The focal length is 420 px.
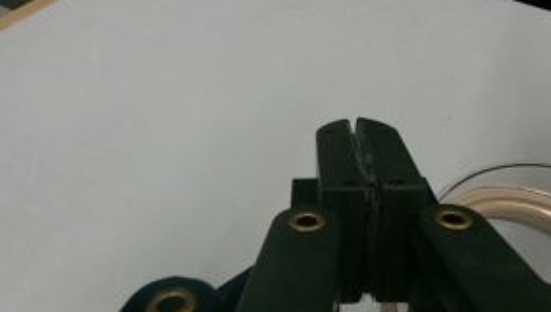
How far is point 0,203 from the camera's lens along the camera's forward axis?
230 millimetres

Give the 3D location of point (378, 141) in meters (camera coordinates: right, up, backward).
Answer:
(0.025, 0.004, -0.100)

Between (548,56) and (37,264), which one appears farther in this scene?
(548,56)

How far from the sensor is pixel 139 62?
0.309 meters

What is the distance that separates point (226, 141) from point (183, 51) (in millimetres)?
98

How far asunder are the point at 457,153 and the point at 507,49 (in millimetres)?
142

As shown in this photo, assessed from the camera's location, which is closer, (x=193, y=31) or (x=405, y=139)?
(x=405, y=139)

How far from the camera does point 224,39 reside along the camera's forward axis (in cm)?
33.1

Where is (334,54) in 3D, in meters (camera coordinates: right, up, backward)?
(0.046, 0.079, -0.323)

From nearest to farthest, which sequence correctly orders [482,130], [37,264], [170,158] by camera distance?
[37,264] → [170,158] → [482,130]

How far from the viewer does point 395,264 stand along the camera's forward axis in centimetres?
8.3

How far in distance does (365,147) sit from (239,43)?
24.6 cm

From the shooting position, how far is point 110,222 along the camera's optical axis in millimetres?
224

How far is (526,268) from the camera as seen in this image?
59mm

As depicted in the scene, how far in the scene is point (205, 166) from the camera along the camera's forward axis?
248 millimetres

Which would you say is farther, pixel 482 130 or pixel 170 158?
pixel 482 130

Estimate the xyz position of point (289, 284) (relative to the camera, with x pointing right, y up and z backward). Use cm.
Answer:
(0.2, -1.9, -6.1)

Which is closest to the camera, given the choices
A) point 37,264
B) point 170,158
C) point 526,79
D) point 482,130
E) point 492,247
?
point 492,247

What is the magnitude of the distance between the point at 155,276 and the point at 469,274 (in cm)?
17.3

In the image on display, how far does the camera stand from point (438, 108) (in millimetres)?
286

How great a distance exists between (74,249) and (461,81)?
27.5 cm

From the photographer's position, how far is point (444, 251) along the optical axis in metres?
0.065

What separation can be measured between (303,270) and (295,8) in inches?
13.13
